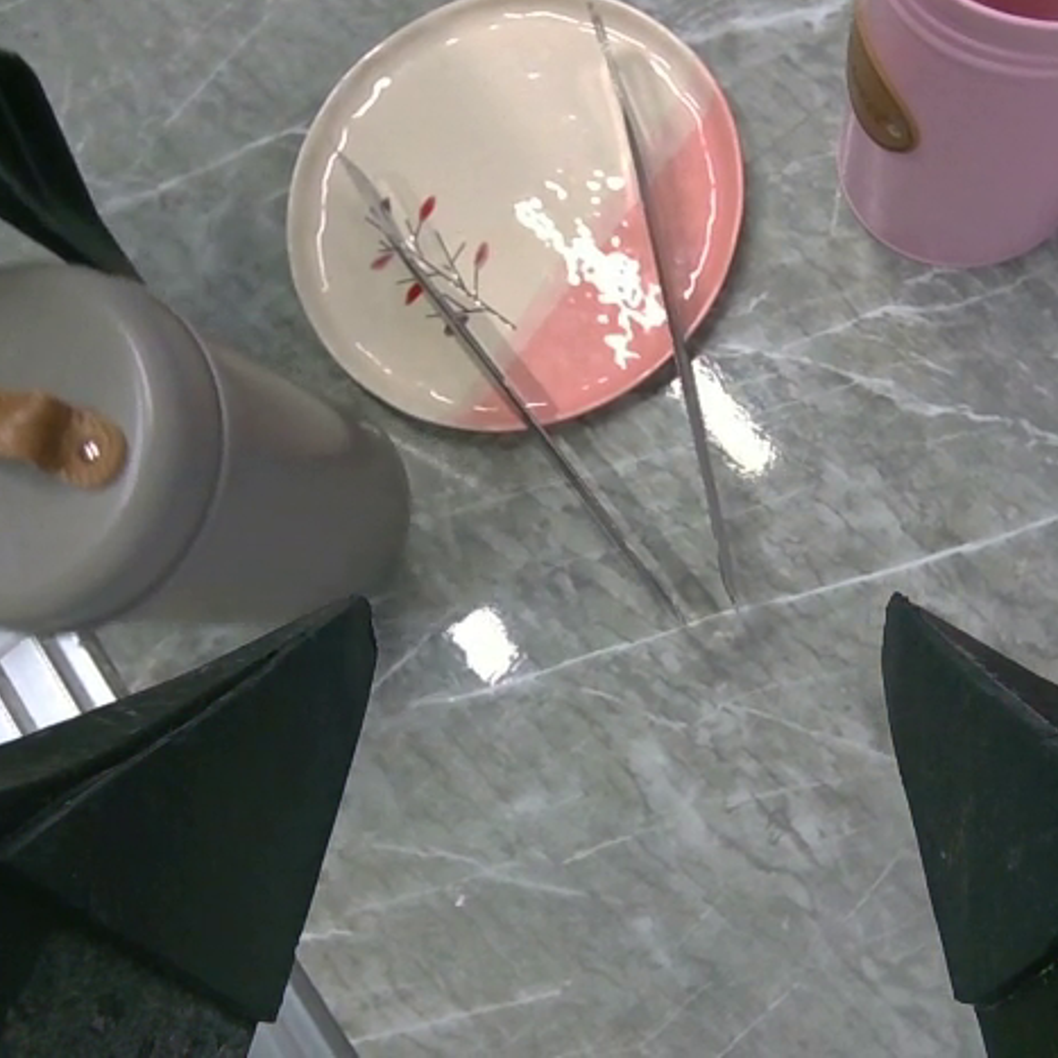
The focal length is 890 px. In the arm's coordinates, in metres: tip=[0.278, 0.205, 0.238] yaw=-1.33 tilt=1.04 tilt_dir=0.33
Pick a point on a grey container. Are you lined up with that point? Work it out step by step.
Grey container: at (257, 504)
Where the gripper would land if it went straight down: (722, 638)
Offset right in the picture ≈ -0.136 m
Offset up in the picture ≈ 0.039 m
Picture right, in the arm's axes = (cos(yaw), sin(yaw)) = (cos(-1.33), sin(-1.33)) = (0.238, -0.971)
Picture up, in the arm's axes = (-sin(yaw), cos(yaw)) = (0.971, 0.238)
Move = offset right × picture right + offset up × picture up = -0.136 × (0.238, -0.971) + 0.039 × (0.971, 0.238) = (0.006, 0.141) m
New position = tip + move = (0.278, 0.205) + (0.006, 0.141) = (0.284, 0.346) m
Length of the move = √(0.006² + 0.141²) = 0.141 m
Lined up (within 0.02 m)? 0.141 ≥ 0.02, so no
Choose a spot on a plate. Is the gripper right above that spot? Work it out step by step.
Plate: at (479, 116)
Where the gripper would land if it went straight down: (722, 638)
Offset right in the picture ≈ -0.109 m
Offset up in the picture ≈ 0.238 m
Picture right, in the arm's axes = (cos(yaw), sin(yaw)) = (cos(-1.33), sin(-1.33)) = (0.238, -0.971)
Picture up, in the arm's axes = (-sin(yaw), cos(yaw)) = (0.971, 0.238)
Move = offset right × picture right + offset up × picture up = -0.109 × (0.238, -0.971) + 0.238 × (0.971, 0.238) = (0.205, 0.162) m
New position = tip + move = (0.278, 0.205) + (0.205, 0.162) = (0.483, 0.367) m
Length of the move = √(0.205² + 0.162²) = 0.261 m
Lined up (within 0.02 m)? 0.261 ≥ 0.02, so no
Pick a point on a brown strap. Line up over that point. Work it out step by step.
Brown strap: at (19, 424)
Where the gripper would land if it went straight down: (722, 638)
Offset right in the picture ≈ -0.169 m
Offset up in the picture ≈ 0.052 m
Picture right, in the arm's axes = (cos(yaw), sin(yaw)) = (cos(-1.33), sin(-1.33)) = (0.238, -0.971)
Picture up, in the arm's axes = (-sin(yaw), cos(yaw)) = (0.971, 0.238)
Move = offset right × picture right + offset up × picture up = -0.169 × (0.238, -0.971) + 0.052 × (0.971, 0.238) = (0.010, 0.176) m
New position = tip + move = (0.278, 0.205) + (0.010, 0.176) = (0.288, 0.381) m
Length of the move = √(0.010² + 0.176²) = 0.176 m
Already lined up (within 0.02 m)? 0.176 ≥ 0.02, so no
